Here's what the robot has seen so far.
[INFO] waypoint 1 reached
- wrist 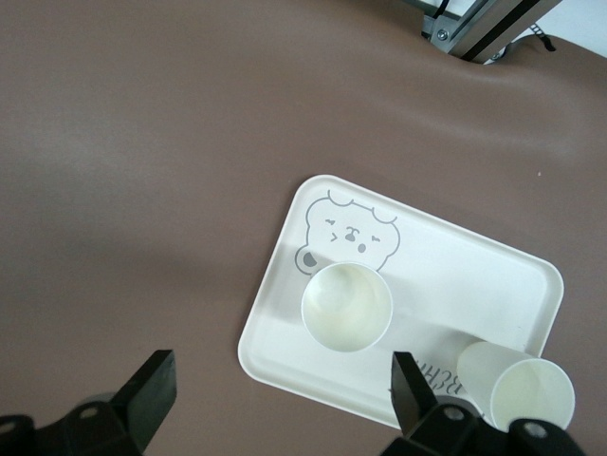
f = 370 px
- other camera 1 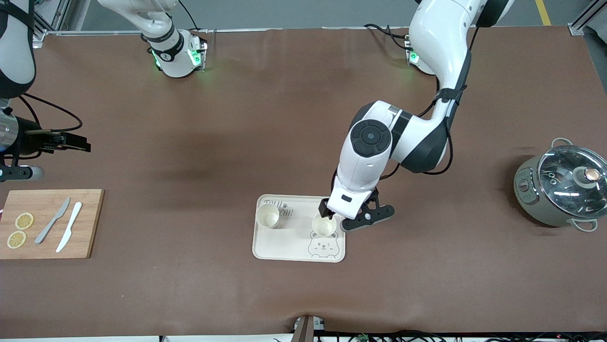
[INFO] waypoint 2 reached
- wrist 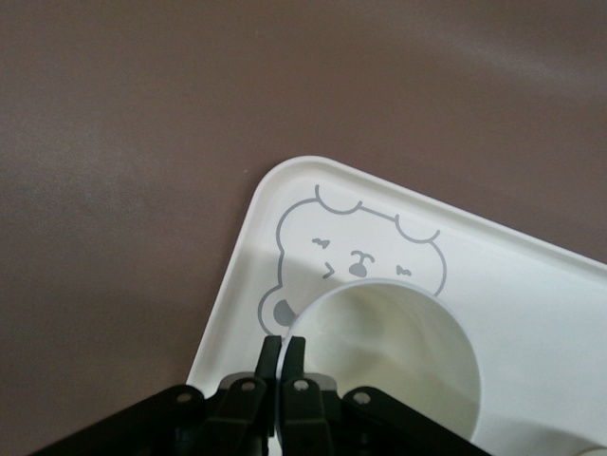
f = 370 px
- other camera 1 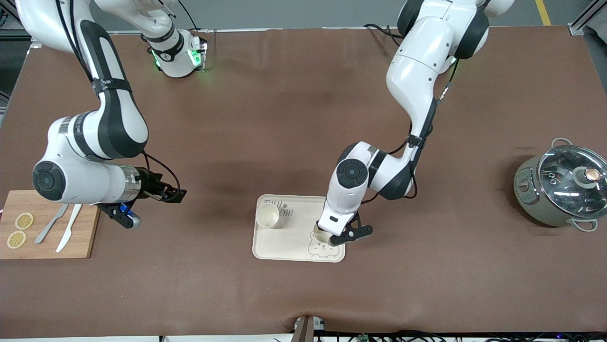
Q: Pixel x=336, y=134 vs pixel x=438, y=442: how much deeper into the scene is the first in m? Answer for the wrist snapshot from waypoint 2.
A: Just about 0.124m.
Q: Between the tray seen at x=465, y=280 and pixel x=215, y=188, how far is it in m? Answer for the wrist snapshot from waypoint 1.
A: I get 0.282m.
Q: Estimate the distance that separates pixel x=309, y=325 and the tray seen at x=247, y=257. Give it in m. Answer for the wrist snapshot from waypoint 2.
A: About 0.051m, straight-line.
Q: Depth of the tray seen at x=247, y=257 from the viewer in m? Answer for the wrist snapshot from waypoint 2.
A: Approximately 0.206m.
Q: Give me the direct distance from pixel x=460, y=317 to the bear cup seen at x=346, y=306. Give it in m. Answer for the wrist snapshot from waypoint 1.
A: I get 0.126m.
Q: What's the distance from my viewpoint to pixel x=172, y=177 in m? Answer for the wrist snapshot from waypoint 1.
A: Close to 0.375m.
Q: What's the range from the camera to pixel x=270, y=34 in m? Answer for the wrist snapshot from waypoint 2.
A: Approximately 0.214m.
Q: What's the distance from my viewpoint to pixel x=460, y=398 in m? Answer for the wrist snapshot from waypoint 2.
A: The camera is 0.154m from pixel x=460, y=398.
